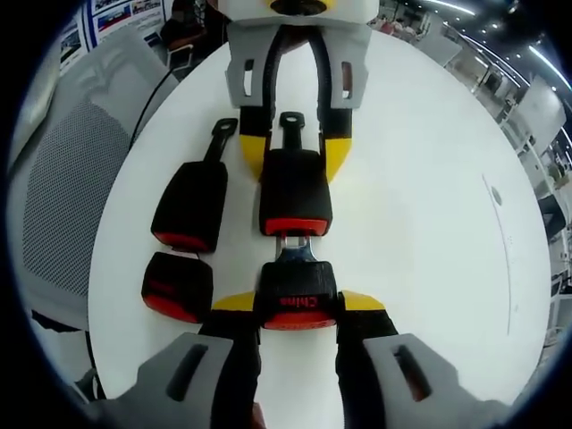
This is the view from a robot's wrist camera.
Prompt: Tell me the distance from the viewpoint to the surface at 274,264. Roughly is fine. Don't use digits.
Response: Thirteen centimetres.

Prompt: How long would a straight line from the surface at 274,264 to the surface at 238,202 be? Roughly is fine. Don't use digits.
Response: Seven centimetres.

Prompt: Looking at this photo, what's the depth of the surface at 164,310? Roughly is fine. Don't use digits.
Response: Ten centimetres.

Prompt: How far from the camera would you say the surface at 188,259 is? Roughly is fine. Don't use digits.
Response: Twelve centimetres.

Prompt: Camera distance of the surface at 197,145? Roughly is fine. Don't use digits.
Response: Nineteen centimetres.

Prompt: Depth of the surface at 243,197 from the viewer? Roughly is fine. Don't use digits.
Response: Seventeen centimetres.

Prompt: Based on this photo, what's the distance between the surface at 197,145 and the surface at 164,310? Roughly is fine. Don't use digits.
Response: Seventeen centimetres.

